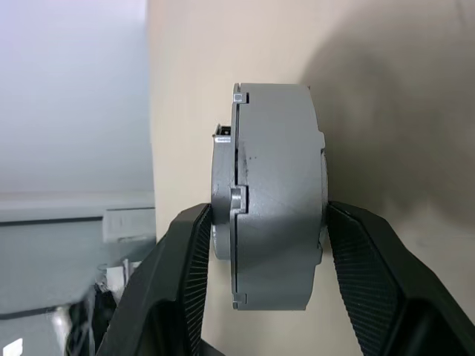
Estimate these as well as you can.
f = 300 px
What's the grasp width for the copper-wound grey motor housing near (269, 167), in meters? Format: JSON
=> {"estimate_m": 0.038}
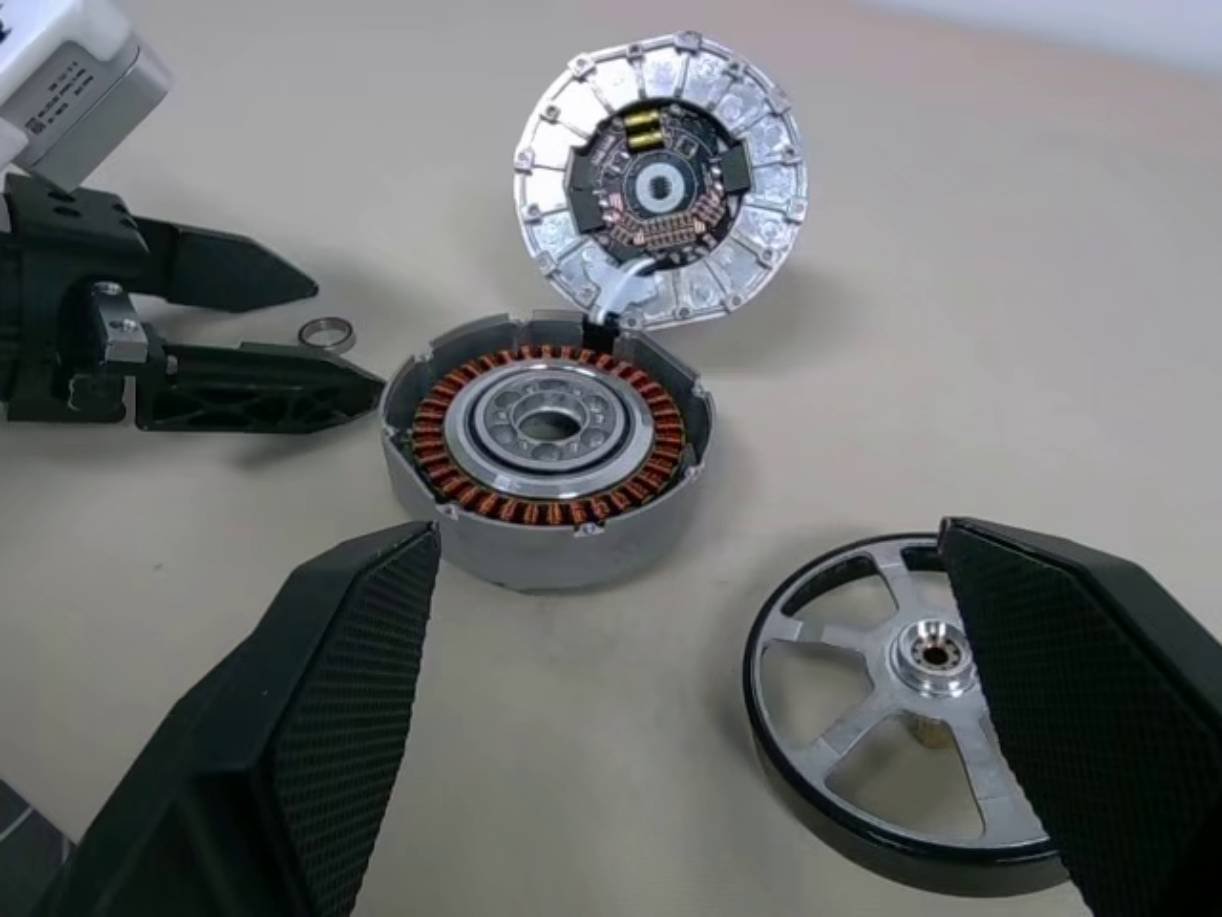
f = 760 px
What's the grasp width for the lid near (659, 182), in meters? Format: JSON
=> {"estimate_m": 0.091}
